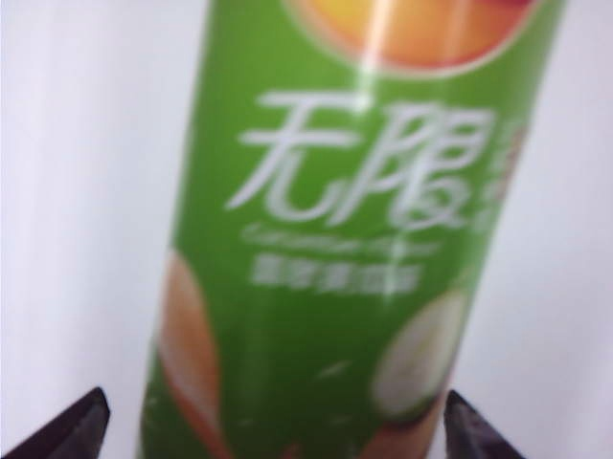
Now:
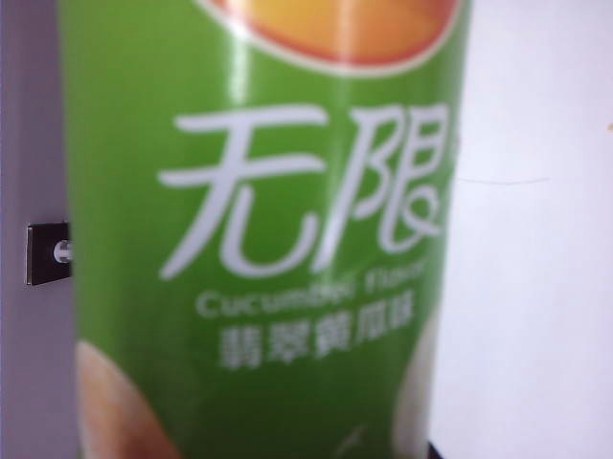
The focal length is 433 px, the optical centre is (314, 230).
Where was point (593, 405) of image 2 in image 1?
out of view
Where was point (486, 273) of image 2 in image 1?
out of view
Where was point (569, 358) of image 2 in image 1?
out of view
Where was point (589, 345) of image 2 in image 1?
out of view
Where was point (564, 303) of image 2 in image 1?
out of view
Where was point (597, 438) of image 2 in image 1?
out of view
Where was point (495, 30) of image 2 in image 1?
out of view
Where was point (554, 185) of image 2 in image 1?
out of view
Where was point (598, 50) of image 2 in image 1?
out of view
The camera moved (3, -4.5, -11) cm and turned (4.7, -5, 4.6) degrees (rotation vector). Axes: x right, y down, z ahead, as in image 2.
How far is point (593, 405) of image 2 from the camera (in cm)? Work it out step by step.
Match in image 1: out of view, so can't triangulate
Depth ≈ 20.8 cm
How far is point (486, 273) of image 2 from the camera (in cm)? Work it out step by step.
Match in image 1: out of view, so can't triangulate
Depth ≈ 21.6 cm
